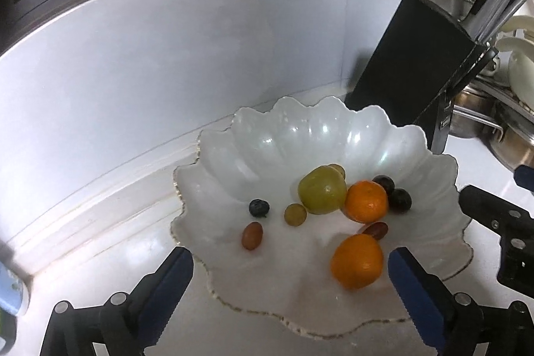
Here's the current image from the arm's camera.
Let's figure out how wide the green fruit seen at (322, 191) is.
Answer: Roughly 4.7 cm.
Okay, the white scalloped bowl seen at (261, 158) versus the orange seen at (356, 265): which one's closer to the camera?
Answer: The orange, by the look of it.
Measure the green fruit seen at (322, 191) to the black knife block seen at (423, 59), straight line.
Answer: My estimate is 20.3 cm.
